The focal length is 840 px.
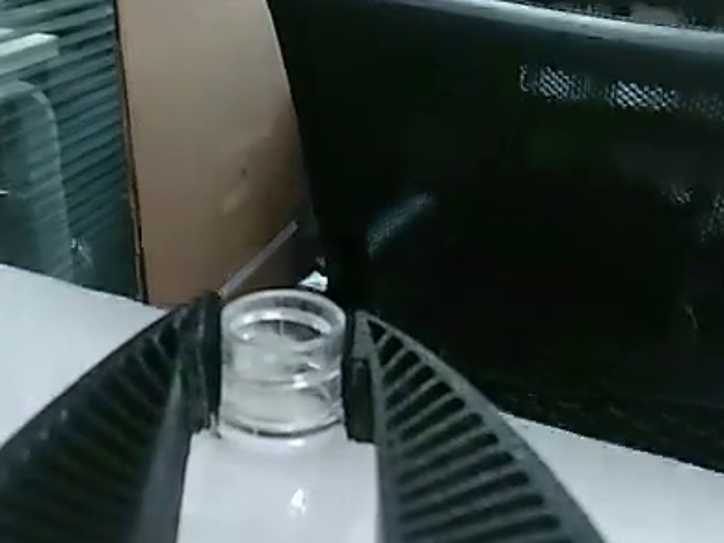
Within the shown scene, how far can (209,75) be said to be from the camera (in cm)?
97.9

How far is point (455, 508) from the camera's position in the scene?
0.316 feet

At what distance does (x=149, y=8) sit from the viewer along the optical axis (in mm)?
852

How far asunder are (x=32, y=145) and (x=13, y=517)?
0.92m

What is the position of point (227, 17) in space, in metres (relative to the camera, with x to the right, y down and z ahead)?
(-0.159, -0.303, 0.980)

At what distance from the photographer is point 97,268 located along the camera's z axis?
107.7cm

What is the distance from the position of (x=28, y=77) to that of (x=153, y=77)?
14.3 cm

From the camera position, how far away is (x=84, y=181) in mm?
1014

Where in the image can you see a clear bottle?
(281, 391)

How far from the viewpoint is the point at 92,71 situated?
38.43 inches

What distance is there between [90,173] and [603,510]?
2.621 ft

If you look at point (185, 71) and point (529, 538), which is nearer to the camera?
point (529, 538)

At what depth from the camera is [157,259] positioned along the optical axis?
989mm

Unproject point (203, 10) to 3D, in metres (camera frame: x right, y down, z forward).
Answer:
(-0.180, -0.299, 0.935)

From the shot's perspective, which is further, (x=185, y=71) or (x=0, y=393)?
(x=185, y=71)

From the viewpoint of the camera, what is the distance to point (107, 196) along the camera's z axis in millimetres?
1056

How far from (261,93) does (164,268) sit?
0.27 m
